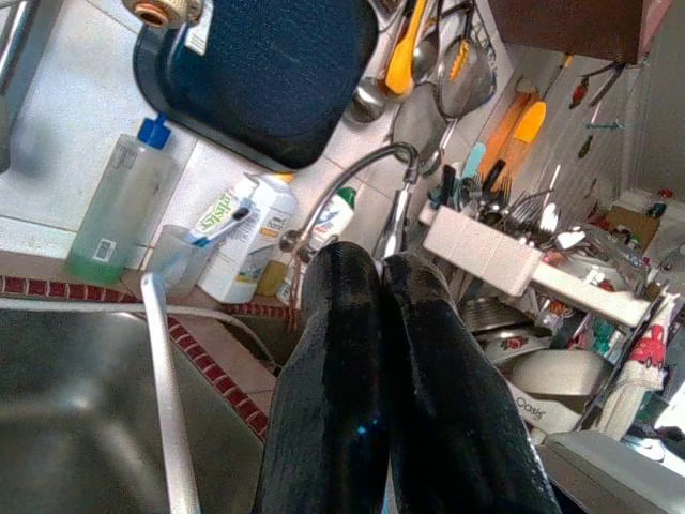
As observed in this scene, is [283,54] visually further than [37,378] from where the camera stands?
Yes

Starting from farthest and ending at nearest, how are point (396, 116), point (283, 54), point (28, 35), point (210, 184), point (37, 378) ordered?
point (396, 116)
point (210, 184)
point (283, 54)
point (37, 378)
point (28, 35)

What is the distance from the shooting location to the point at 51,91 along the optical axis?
42.3 centimetres

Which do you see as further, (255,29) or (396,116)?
(396,116)

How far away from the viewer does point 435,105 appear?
102.1cm

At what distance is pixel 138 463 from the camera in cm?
45.2

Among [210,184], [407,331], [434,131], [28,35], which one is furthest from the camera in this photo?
[434,131]

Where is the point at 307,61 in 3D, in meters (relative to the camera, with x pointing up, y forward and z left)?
(0.254, 0.549, 0.050)

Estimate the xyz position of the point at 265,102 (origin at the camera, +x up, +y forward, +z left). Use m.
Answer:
(0.195, 0.530, 0.099)

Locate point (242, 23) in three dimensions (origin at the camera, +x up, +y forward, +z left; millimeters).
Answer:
(261, 471, 114)

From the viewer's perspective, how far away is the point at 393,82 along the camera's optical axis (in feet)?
2.50

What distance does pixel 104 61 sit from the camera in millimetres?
446

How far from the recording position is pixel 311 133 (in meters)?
0.59

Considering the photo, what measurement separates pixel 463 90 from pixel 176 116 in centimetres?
83.5

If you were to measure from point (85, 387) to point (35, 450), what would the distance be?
70 millimetres

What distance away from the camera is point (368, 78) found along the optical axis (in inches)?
29.04

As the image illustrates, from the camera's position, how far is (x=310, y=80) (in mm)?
562

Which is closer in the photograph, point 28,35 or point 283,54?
point 28,35

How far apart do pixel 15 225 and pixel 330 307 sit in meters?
0.52

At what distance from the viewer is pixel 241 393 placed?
435 millimetres

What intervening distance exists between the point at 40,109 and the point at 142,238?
18.7 centimetres

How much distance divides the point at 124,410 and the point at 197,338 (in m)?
0.11

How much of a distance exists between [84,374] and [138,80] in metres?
0.32
